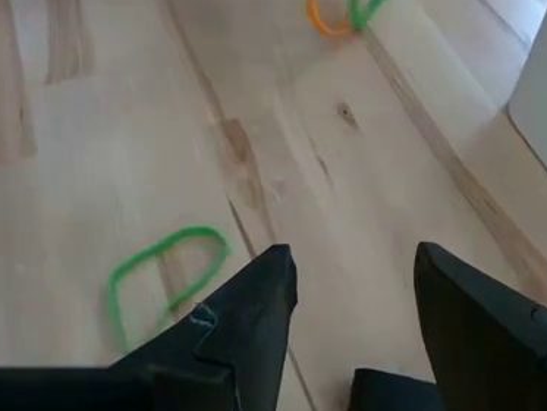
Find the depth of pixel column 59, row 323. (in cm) I'd estimate 23.0 cm.
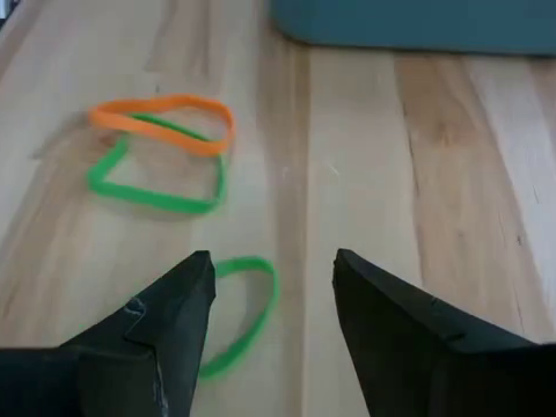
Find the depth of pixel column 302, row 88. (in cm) I'd estimate 19.5 cm.
